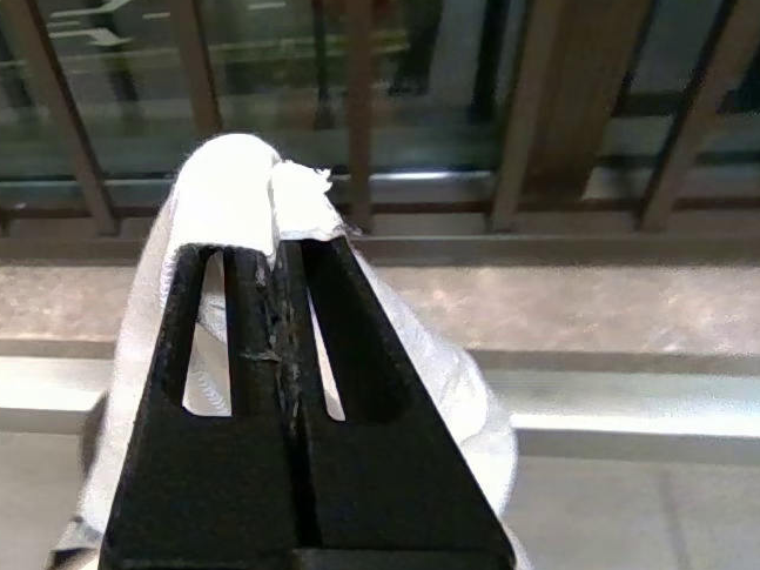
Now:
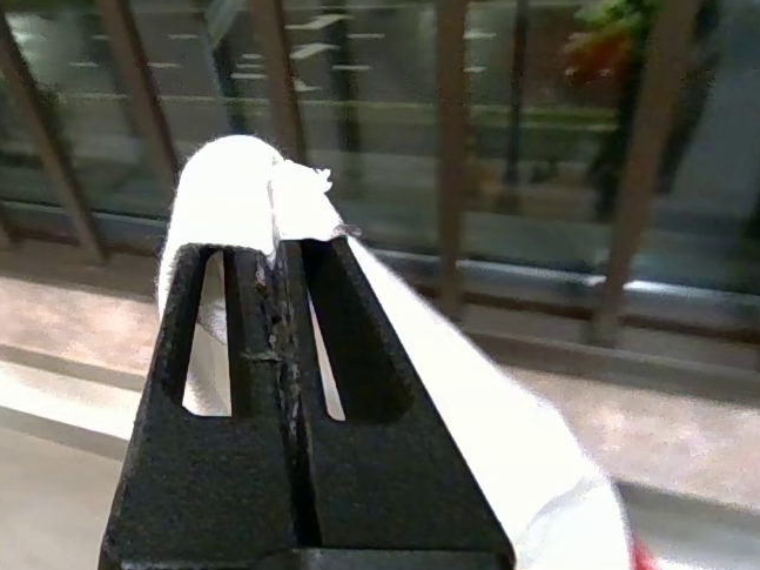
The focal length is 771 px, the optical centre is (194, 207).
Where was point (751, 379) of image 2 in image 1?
[478, 241]
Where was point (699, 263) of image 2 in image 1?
[427, 150]
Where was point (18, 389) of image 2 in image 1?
out of view
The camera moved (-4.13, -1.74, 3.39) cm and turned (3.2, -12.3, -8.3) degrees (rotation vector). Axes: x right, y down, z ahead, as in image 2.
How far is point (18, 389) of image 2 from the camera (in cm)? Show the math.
In image 1: out of view, so can't triangulate
Depth by eye ≈ 106.2 cm
